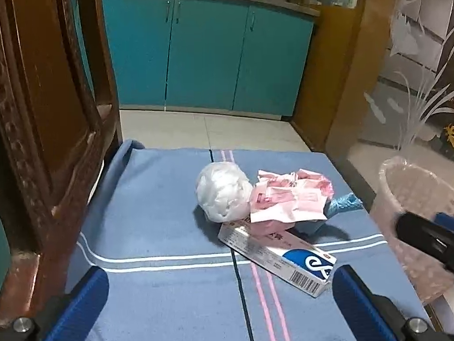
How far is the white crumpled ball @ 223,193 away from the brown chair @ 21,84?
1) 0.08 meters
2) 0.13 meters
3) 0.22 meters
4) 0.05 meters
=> 3
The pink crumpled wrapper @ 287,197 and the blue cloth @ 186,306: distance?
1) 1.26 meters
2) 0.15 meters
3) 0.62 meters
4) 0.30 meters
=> 2
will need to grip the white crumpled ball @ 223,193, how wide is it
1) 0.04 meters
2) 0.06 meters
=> 2
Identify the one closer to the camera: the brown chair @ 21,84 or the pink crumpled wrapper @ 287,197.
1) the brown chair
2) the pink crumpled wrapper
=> 1
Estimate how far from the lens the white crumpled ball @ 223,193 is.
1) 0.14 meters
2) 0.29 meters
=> 2
